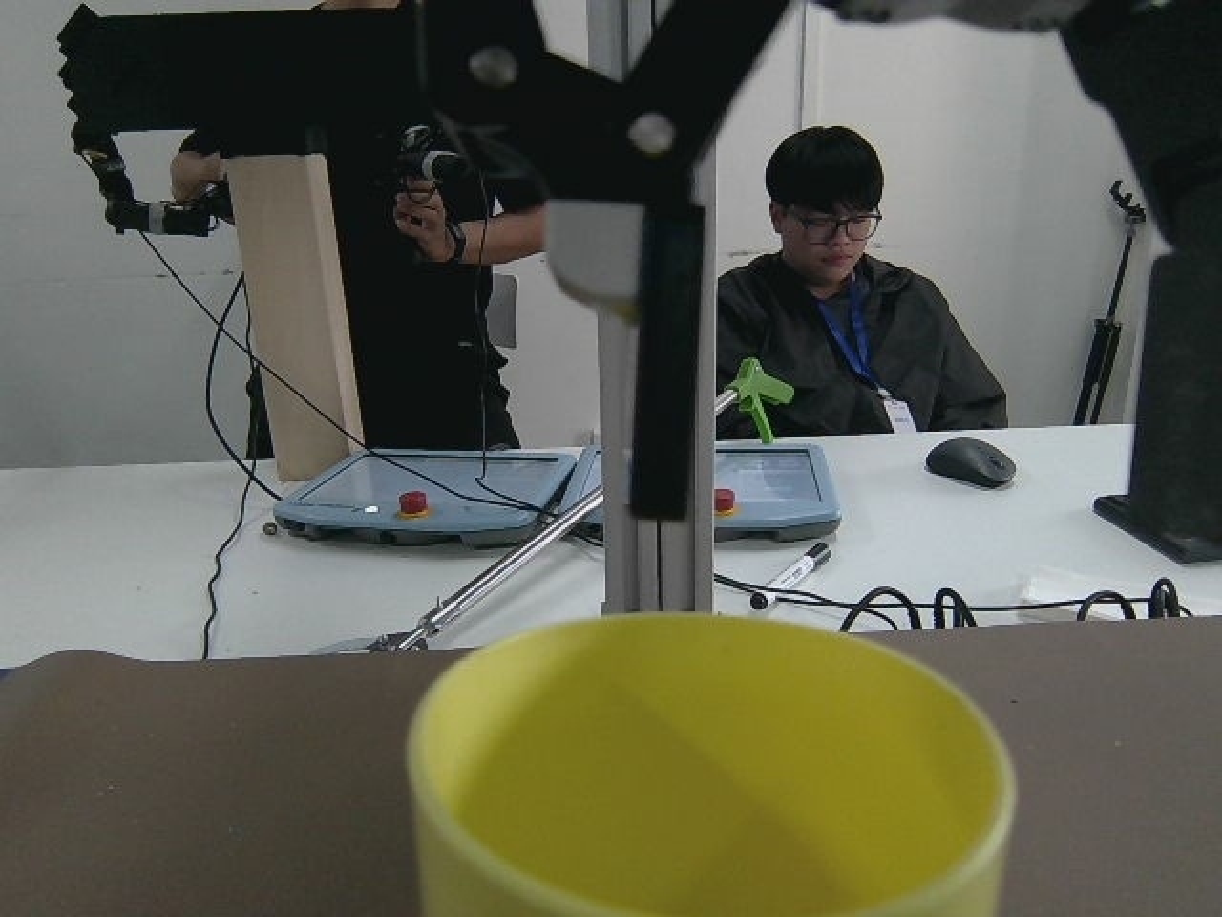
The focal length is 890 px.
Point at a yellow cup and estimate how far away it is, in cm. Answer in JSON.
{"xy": [631, 765], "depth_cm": 13.7}
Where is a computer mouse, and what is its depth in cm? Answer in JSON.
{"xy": [969, 459], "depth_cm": 107.8}
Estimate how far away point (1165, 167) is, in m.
0.21
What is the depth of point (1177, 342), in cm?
20.9
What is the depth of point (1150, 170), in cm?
22.0
